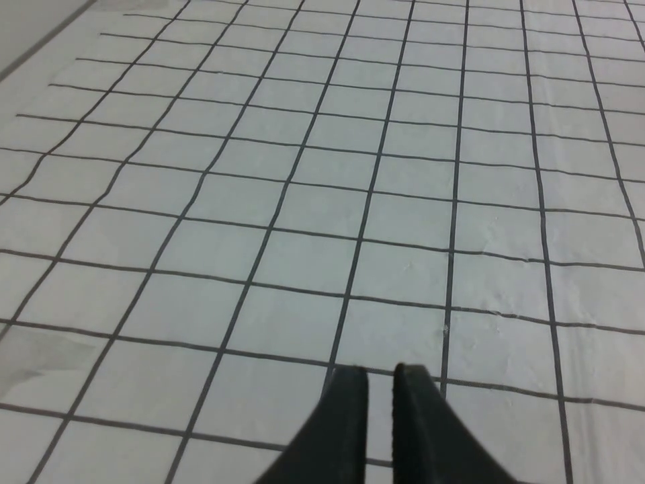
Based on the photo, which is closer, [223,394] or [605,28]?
[223,394]

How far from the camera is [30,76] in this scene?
0.453 m

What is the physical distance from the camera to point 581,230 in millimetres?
325

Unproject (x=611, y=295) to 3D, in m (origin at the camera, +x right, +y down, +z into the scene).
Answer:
(0.141, 0.026, 0.290)

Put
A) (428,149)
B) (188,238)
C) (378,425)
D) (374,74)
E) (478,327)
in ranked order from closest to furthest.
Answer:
(378,425) → (478,327) → (188,238) → (428,149) → (374,74)

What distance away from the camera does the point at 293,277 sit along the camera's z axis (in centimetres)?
30.3

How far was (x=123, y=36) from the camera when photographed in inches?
19.60

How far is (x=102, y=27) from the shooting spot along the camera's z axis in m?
0.511

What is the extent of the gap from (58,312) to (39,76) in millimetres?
236

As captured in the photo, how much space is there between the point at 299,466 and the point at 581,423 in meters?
0.200

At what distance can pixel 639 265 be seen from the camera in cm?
30.4

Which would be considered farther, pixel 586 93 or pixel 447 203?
pixel 586 93

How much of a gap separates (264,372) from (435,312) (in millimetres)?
85

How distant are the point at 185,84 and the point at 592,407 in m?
0.339

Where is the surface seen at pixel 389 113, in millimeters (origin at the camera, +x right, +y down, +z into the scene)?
(46, -87, 412)

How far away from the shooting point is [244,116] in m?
0.411

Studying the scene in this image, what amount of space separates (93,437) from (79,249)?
0.111 metres

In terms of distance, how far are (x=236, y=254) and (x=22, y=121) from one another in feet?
0.643

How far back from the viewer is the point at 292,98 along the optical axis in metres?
0.428

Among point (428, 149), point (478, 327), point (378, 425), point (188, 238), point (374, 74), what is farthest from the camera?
point (374, 74)

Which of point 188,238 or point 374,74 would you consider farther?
point 374,74

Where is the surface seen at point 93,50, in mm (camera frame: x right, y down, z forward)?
(-176, -147, 481)

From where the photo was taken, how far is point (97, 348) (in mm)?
275
